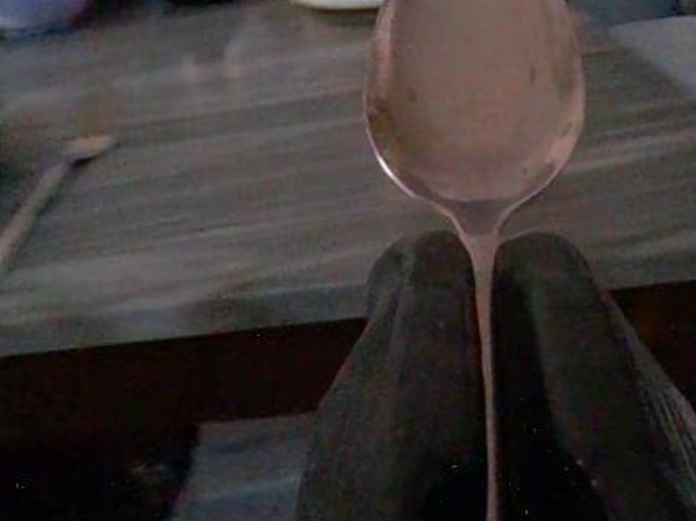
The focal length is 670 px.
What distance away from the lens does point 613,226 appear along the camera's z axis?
244 millimetres

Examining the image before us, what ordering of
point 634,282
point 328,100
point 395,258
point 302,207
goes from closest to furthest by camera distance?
1. point 395,258
2. point 634,282
3. point 302,207
4. point 328,100

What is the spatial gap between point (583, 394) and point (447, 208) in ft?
0.189

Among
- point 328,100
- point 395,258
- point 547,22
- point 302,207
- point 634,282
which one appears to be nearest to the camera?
point 395,258

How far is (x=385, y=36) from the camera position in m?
0.122

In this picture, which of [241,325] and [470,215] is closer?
[470,215]

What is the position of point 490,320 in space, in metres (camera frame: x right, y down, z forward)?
(0.018, 0.007, 0.083)

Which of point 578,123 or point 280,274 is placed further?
point 280,274

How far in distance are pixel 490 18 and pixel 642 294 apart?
0.160m

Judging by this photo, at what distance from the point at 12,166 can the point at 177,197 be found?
0.396ft

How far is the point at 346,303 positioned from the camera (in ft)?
0.796

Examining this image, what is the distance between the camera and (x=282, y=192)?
308 mm

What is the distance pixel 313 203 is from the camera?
29.4 cm

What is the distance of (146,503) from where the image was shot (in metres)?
1.074

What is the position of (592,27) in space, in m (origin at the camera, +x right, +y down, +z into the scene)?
(0.183, -0.176, 0.479)

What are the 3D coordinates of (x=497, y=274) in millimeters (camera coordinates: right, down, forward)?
(20, 2, 89)

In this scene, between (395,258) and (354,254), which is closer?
(395,258)

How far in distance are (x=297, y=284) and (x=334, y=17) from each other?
42.8 centimetres

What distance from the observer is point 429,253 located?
9.1 centimetres

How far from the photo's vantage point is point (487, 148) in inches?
4.49

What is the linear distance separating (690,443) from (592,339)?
0.043ft

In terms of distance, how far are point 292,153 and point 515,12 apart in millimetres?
235

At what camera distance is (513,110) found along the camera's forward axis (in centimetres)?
11.4
